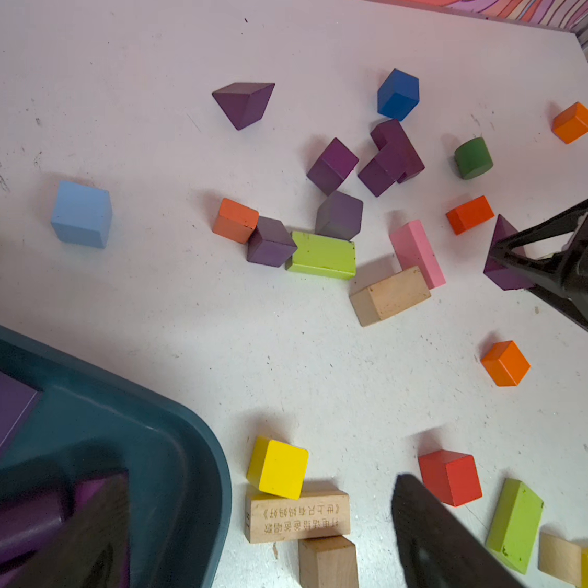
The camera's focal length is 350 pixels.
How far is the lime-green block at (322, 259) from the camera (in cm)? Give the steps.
Actual size ≈ 3.2 cm
Edge pixels: (320, 275), (326, 237)
Size in the image = √((326 − 320)² + (275 − 237)²) = 38 px
Depth = focal length × actual size ÷ size in the image = 350 × 3.2 ÷ 38 = 29.5 cm
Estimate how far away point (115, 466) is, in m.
0.224
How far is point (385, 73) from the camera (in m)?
0.401
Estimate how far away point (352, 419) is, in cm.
28.5
